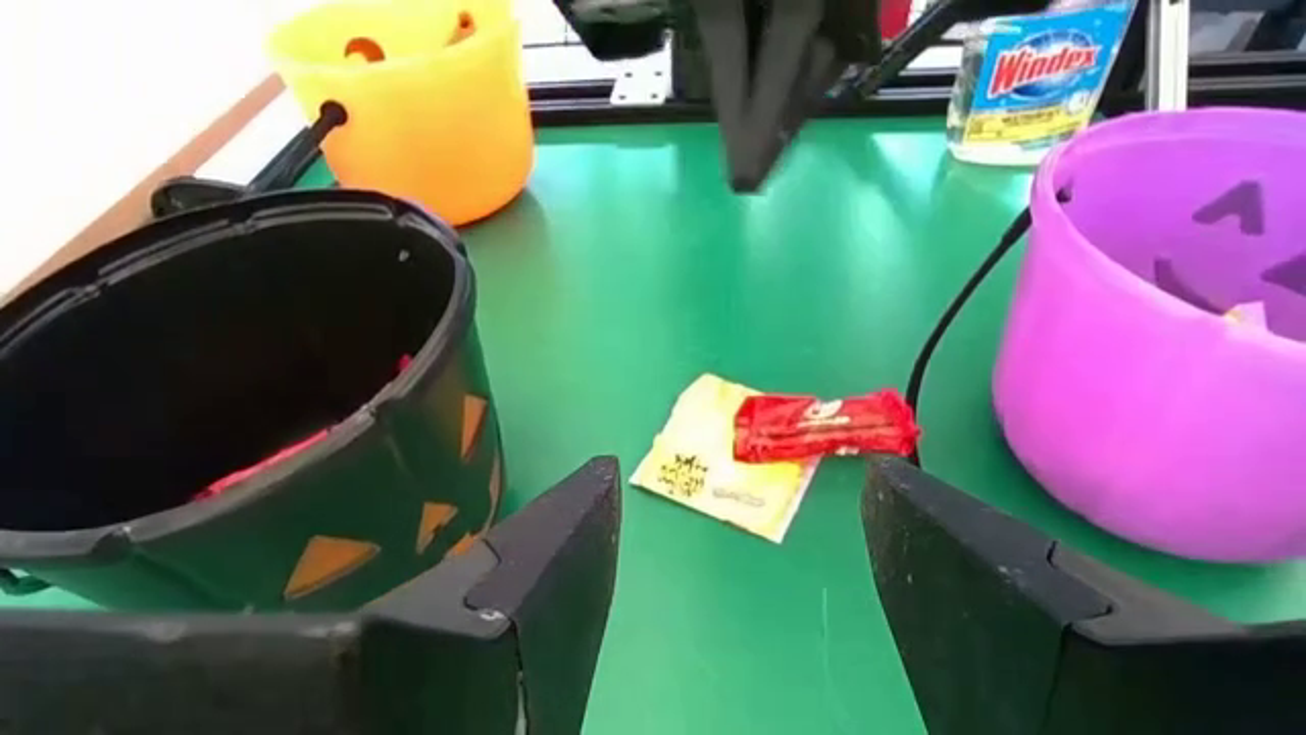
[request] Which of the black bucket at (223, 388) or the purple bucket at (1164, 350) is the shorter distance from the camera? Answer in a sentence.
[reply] It looks like the purple bucket is nearer.
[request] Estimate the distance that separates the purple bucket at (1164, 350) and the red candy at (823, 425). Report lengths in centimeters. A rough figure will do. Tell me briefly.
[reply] About 15 cm, straight-line.
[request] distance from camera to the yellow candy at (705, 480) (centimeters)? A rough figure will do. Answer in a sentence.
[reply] The camera is 32 cm from the yellow candy at (705, 480).
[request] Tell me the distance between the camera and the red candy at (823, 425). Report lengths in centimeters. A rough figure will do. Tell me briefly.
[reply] About 33 cm.
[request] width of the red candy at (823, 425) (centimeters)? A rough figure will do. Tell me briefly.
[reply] 3 cm wide.
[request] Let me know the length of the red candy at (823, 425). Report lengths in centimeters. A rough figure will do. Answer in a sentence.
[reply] It's 9 cm long.
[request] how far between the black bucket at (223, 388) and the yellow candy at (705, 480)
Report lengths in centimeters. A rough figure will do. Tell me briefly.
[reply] approx 23 cm
